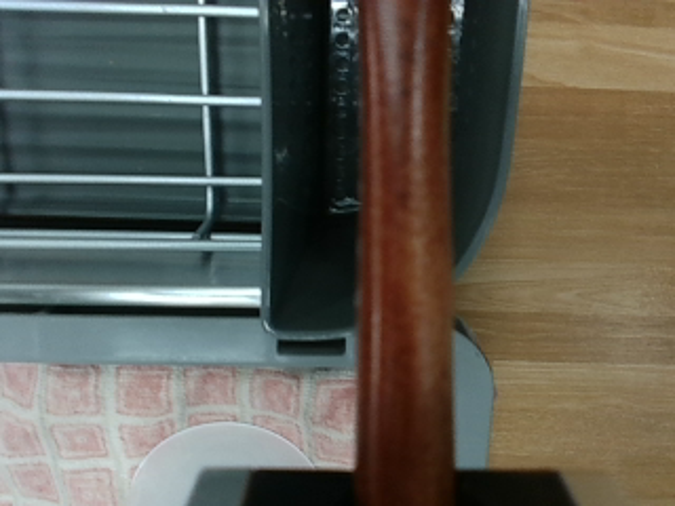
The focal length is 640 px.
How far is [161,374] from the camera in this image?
214 mm

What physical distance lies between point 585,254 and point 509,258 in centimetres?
3.7

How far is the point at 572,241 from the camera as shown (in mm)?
312

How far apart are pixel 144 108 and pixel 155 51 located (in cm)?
2.2

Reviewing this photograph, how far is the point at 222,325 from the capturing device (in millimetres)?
191

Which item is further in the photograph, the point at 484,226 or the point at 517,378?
the point at 517,378

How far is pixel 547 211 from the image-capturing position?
0.307 m

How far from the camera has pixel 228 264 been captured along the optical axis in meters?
0.208

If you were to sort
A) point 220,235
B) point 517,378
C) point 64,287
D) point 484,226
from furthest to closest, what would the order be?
point 517,378
point 220,235
point 64,287
point 484,226

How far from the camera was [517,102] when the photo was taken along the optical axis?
0.138 m

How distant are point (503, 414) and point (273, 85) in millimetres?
250

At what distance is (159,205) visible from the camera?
0.860ft

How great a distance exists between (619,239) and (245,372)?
19.8 cm

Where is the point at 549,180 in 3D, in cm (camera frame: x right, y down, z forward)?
(9.4, -3.4, 30.3)

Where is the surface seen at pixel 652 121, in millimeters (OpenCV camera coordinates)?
(139, -60, 297)

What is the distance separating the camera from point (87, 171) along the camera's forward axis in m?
0.262

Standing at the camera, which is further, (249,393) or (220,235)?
(220,235)

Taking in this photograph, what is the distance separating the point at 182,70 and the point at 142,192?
0.051m

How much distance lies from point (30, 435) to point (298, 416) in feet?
0.304

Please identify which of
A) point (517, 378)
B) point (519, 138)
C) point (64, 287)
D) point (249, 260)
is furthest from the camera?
point (517, 378)

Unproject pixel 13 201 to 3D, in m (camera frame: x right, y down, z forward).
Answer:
(-0.134, -0.020, 0.261)

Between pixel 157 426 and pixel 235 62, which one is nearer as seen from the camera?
pixel 157 426

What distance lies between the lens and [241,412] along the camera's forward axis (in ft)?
0.736
